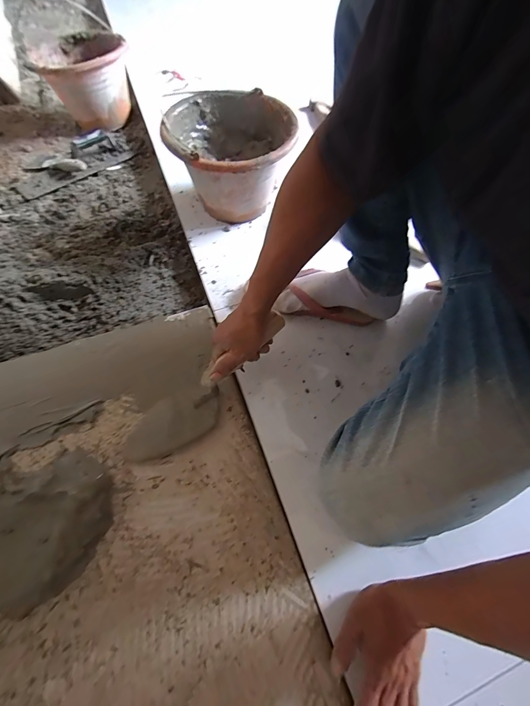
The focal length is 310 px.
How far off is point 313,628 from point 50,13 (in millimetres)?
2356

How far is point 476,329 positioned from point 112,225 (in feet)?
2.543

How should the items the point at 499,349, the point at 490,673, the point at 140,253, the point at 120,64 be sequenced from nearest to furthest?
the point at 499,349, the point at 490,673, the point at 140,253, the point at 120,64

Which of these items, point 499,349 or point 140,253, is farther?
point 140,253

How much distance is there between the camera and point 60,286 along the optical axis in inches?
22.90

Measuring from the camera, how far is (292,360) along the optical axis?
533 mm

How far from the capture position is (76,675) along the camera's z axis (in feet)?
1.136

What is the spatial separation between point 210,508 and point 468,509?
1.015 ft

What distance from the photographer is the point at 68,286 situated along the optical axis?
1.919 ft

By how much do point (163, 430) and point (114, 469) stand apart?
8.5 centimetres

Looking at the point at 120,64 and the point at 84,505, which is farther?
the point at 120,64

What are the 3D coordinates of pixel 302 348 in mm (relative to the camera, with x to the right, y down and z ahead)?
(66, -8, 543)

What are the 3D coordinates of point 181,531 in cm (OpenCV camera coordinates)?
(-11.3, 24.1, 41.3)

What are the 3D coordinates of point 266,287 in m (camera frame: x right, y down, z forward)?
(0.002, -0.084, 0.391)

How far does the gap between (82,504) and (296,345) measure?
39.1cm

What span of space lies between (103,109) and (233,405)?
97.4cm

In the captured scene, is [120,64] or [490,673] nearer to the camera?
[490,673]

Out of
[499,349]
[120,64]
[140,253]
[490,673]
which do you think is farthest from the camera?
[120,64]

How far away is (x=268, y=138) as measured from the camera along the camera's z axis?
0.662 metres

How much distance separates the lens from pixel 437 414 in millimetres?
321

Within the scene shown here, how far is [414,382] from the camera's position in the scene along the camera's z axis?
0.350 metres

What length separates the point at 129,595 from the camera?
379 millimetres

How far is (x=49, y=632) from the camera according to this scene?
36.3 cm
